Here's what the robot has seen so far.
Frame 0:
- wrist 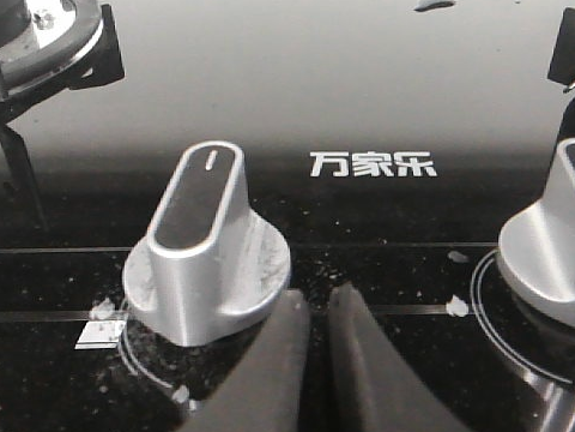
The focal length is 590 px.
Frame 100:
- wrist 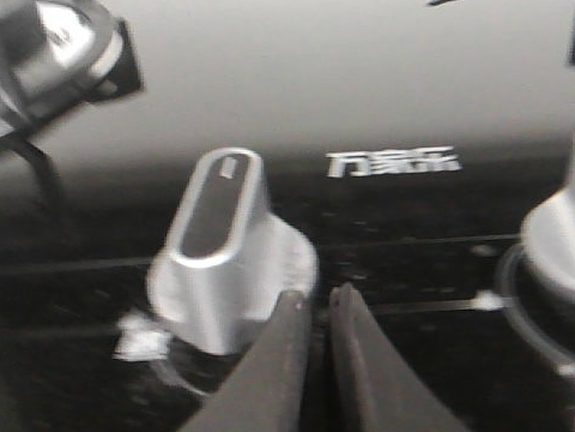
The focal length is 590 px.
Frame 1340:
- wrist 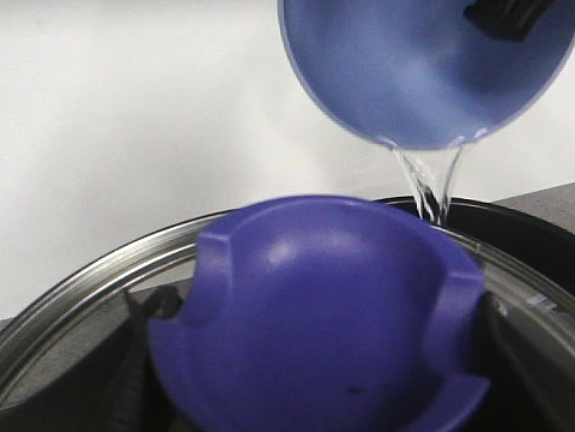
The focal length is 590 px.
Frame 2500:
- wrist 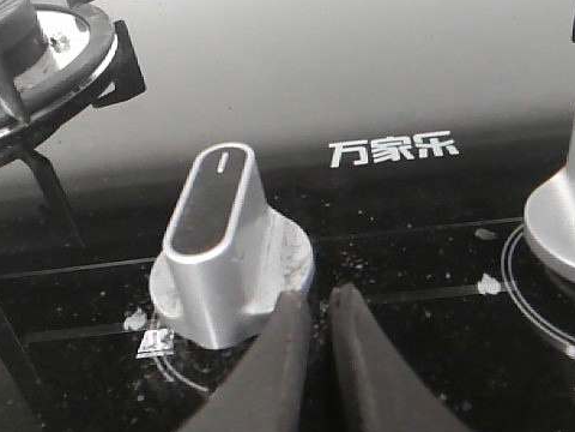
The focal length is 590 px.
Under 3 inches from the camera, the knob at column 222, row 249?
no

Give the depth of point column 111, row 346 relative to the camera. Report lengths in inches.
6.6 inches

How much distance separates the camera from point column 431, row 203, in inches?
7.5 inches

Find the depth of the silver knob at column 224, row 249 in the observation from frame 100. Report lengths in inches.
5.1 inches

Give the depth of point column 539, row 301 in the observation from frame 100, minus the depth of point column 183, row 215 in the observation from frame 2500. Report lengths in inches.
1.0 inches

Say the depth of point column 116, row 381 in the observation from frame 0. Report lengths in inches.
6.0 inches

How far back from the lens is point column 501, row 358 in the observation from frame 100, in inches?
5.9 inches

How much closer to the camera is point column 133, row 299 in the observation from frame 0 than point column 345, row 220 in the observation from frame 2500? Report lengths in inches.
2.0 inches

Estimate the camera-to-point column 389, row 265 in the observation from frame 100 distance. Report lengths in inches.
7.0 inches

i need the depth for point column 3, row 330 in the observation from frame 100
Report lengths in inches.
6.9 inches

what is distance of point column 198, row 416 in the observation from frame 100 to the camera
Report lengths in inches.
2.9 inches

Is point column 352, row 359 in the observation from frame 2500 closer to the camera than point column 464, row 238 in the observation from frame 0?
yes

